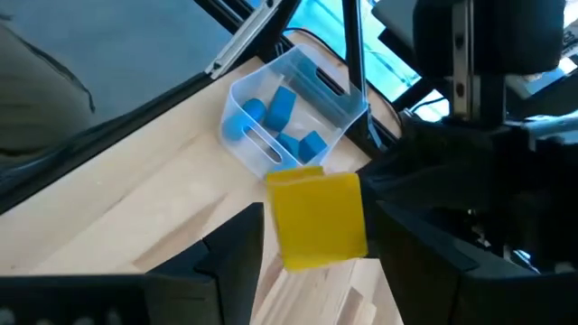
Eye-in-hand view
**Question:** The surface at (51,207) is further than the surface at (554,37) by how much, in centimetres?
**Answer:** 15.5 cm

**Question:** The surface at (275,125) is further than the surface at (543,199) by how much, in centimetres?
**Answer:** 30.2 cm

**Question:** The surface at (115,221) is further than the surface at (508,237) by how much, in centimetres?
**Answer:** 14.3 cm

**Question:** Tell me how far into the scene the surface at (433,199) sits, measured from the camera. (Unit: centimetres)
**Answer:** 12.3 cm

